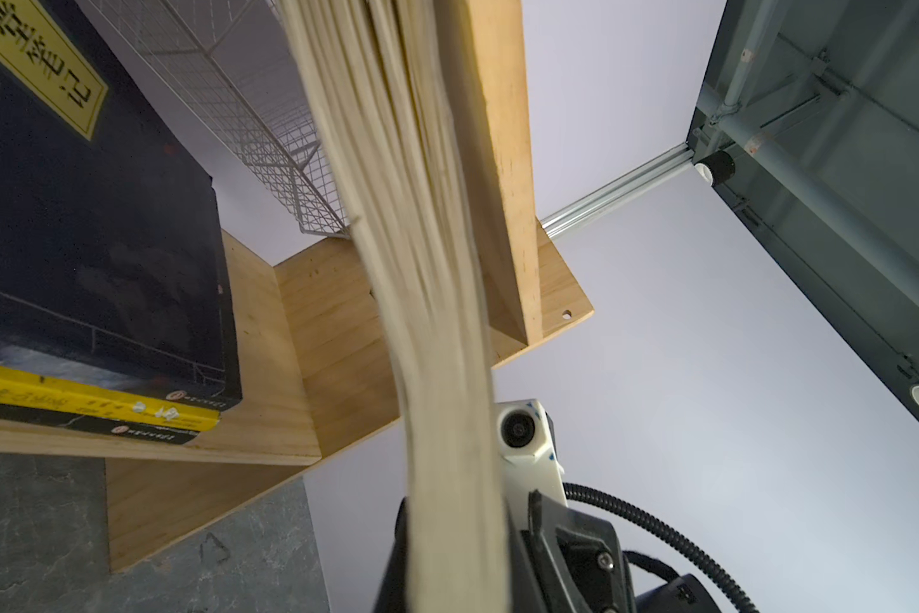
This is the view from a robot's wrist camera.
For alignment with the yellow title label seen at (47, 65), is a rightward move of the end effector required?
No
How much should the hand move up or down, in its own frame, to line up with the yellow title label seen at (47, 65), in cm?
up 8.2
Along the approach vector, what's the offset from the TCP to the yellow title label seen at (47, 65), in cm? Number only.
12.4
